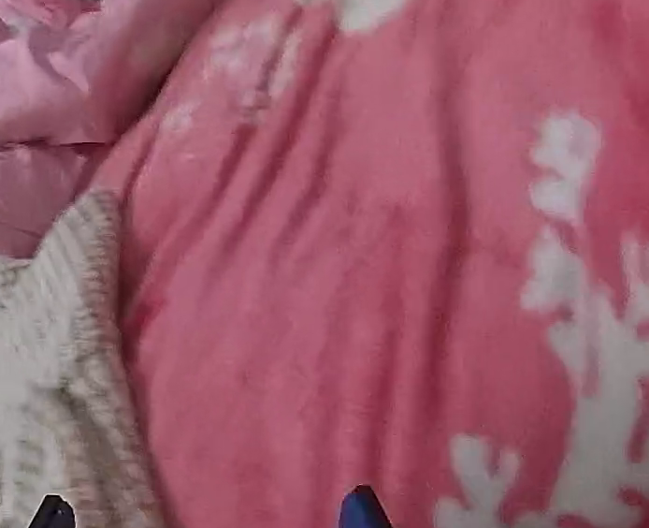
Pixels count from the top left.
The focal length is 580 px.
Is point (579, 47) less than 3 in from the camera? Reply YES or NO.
NO.
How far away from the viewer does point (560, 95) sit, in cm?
17.2 cm.
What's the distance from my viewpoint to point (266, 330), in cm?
22.0 cm.
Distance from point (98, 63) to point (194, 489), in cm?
46.4 cm.
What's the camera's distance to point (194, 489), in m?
0.199 m.
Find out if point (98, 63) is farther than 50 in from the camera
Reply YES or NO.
NO.
